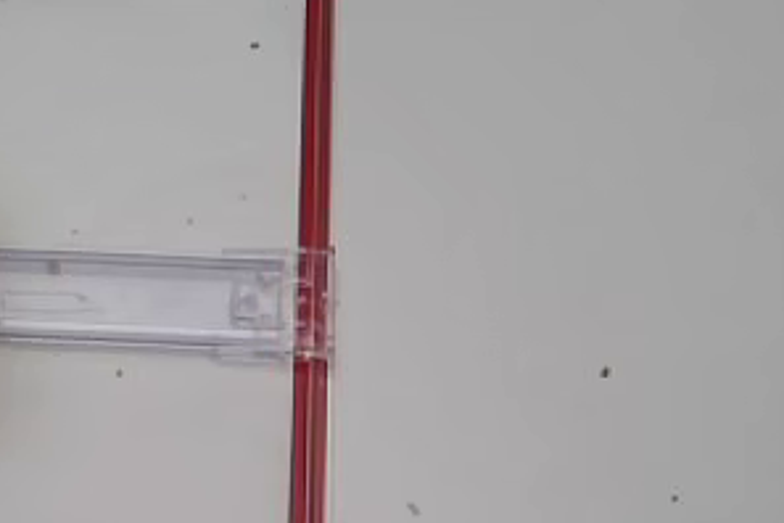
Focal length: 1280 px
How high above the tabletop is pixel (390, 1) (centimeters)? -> 0.0
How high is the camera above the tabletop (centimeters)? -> 33.5
